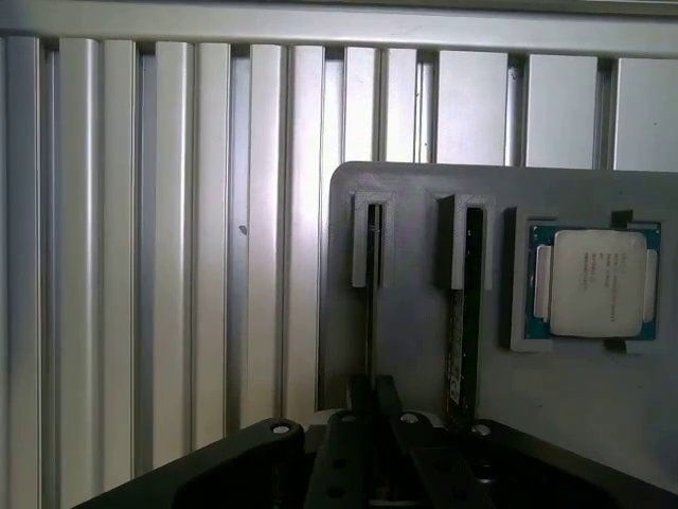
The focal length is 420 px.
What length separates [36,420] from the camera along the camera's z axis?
179 millimetres

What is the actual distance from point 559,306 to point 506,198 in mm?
48

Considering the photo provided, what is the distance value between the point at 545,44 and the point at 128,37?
179 mm

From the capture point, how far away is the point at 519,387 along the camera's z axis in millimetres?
176

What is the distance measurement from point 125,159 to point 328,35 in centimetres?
10.2

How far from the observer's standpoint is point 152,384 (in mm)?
182

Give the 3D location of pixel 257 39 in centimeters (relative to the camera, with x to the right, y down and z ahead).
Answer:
(-3.4, -9.4, 17.7)

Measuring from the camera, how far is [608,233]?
0.16 meters

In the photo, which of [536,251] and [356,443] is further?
[536,251]

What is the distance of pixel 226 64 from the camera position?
6.99 inches

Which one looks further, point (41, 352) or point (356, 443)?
point (41, 352)

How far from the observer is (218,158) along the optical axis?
179mm

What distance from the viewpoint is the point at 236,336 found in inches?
7.23

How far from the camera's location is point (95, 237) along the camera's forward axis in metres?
0.18

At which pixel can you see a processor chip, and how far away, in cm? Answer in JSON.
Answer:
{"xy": [593, 280], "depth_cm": 16.1}

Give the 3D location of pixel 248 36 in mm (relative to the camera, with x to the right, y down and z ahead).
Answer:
(-38, -95, 176)

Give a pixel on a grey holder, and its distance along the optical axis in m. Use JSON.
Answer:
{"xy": [415, 350], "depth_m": 0.174}

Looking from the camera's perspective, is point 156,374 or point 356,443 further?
point 156,374

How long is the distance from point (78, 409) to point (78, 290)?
0.05 m

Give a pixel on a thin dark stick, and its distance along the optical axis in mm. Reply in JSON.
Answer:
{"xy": [369, 309], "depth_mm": 169}
